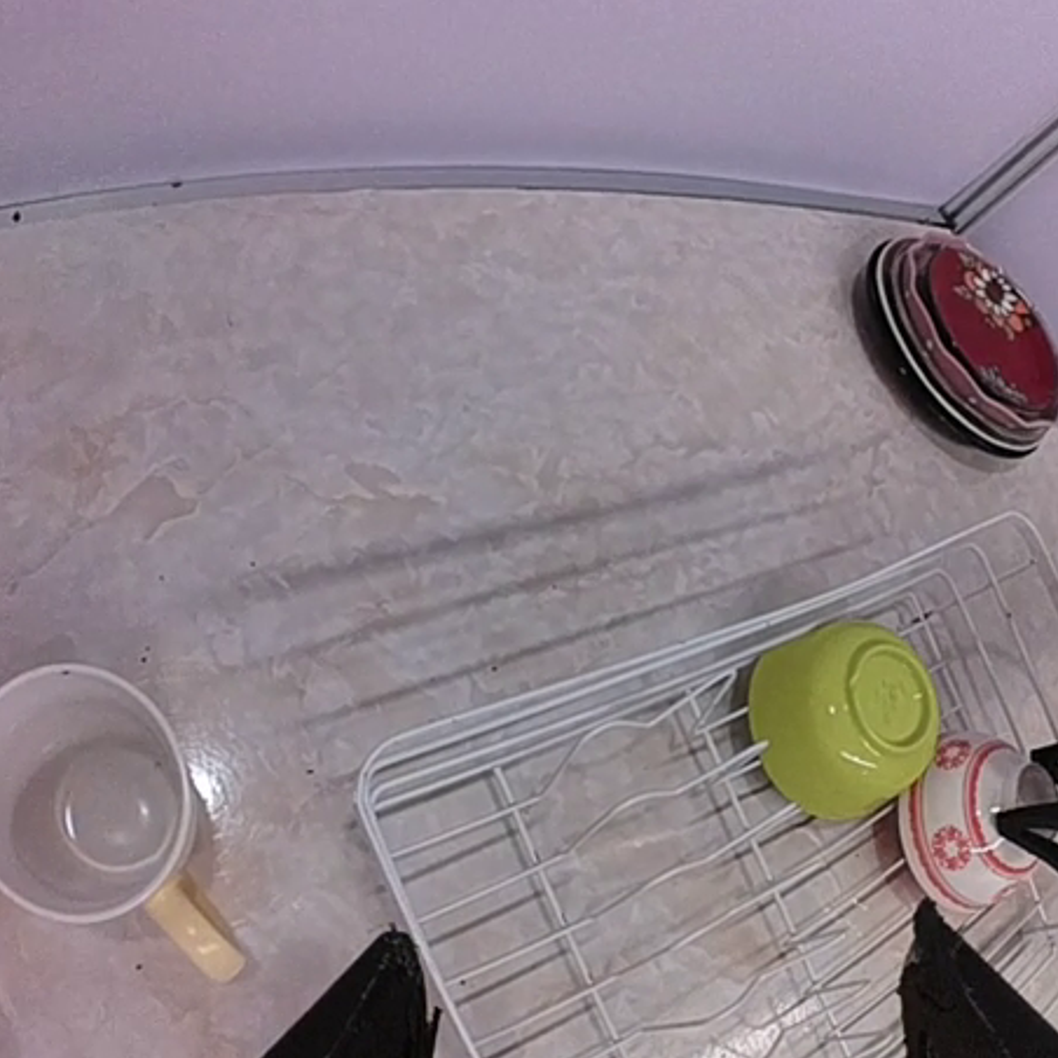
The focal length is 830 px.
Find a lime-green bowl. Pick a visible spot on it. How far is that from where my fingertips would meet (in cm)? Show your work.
Where the fingertips would meet: at (662, 967), depth ≈ 9.4 cm
Lime-green bowl: at (846, 715), depth ≈ 39.5 cm
Forward = object depth - fingertip depth = 39.5 - 9.4 = 30.1 cm
Right of the fingertips ≈ 9.4 cm
Down from the fingertips ≈ 2.6 cm
Distance = √(forward² + right² + down²) = √(30.1² + 9.4² + 2.6²) = 31.6 cm
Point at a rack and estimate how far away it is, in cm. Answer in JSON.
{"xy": [654, 942], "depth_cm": 37.7}
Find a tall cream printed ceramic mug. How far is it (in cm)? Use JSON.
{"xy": [76, 789], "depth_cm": 27.9}
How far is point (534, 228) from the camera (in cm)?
51.5
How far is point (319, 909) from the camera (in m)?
0.31
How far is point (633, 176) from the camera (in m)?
0.60
